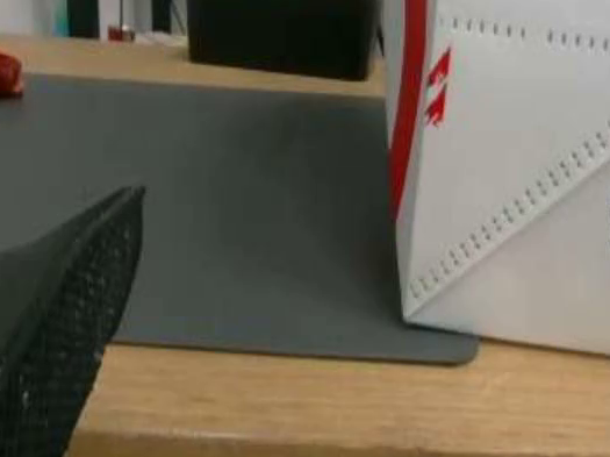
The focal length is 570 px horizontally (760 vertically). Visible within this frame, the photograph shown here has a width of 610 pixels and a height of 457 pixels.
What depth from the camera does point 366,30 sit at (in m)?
0.65

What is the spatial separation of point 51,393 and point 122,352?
0.14 meters

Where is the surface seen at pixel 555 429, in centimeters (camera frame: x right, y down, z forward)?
(8.3, 5.0, 18.6)

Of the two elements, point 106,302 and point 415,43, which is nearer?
point 106,302

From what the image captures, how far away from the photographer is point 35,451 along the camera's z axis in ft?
0.27

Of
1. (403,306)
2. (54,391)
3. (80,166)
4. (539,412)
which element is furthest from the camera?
(80,166)

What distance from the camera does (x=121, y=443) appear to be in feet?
0.60

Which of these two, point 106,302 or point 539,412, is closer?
point 106,302

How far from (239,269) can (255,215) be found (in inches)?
2.24

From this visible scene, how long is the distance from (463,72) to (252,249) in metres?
0.13

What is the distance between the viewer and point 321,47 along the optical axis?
663 millimetres

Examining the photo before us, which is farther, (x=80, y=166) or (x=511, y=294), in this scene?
(x=80, y=166)

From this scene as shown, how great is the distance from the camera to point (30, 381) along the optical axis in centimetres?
7.9

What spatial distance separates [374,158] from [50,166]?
0.738 ft

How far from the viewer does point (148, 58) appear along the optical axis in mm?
712

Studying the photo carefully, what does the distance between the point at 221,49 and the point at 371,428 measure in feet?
1.84

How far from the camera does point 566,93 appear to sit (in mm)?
192

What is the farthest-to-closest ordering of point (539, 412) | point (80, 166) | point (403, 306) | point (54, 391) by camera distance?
point (80, 166) → point (403, 306) → point (539, 412) → point (54, 391)

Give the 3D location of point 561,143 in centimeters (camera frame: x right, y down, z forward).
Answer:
(9.2, -2.3, 19.7)

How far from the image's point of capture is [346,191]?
363mm

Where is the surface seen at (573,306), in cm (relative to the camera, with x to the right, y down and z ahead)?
(10.3, 2.3, 21.3)

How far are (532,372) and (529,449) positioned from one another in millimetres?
38

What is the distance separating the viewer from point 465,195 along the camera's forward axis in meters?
0.21
